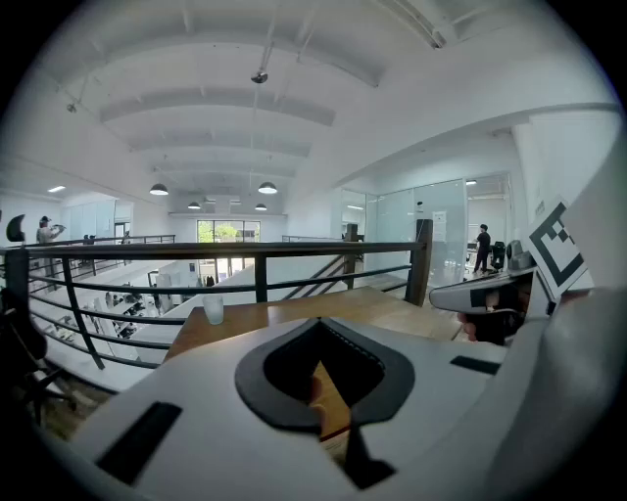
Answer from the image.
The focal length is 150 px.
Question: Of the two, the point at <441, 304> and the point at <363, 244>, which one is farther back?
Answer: Looks like the point at <363, 244>.

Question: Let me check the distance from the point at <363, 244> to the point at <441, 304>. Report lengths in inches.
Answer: About 36.4 in apart.

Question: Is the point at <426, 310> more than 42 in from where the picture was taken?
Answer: no

